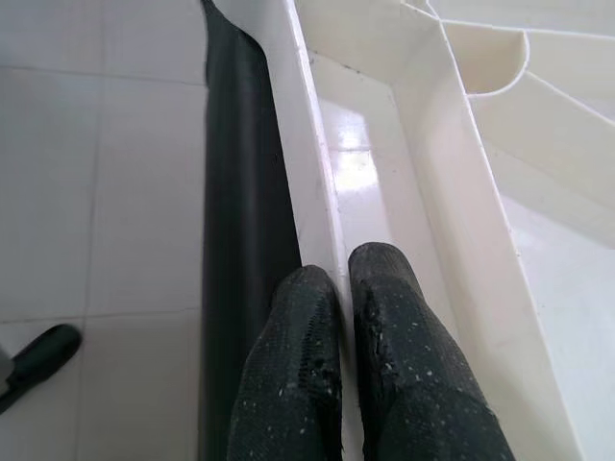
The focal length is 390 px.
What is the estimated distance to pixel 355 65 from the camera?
19.9cm

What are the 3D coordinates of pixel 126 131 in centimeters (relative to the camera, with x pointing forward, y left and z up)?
(86.9, 40.2, 21.5)

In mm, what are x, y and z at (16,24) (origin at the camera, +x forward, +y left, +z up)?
(865, 642, 451)

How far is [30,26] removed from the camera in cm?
87.2

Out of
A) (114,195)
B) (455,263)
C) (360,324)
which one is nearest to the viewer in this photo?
(360,324)

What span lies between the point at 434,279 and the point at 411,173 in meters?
0.047

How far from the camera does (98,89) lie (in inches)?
34.47

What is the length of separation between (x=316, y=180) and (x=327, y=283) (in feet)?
0.099

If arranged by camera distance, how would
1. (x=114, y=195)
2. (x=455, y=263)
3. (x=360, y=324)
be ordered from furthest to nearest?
(x=114, y=195), (x=455, y=263), (x=360, y=324)

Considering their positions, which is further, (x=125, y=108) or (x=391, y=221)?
(x=125, y=108)

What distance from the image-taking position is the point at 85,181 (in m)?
0.817

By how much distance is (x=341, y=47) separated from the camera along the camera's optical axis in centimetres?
17.0

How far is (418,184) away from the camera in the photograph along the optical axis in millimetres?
167

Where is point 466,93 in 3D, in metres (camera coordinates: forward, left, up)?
(0.162, -0.068, 0.056)

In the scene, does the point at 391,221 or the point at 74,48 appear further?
the point at 74,48

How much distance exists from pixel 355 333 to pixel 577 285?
5.69 inches

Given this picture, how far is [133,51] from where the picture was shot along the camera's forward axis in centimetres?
91.9

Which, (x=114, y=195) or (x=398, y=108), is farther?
(x=114, y=195)

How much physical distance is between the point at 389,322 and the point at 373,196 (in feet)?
0.376

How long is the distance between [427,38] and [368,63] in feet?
0.091

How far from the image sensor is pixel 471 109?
15.4 centimetres

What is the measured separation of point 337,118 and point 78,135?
865mm

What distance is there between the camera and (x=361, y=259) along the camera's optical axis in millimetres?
81
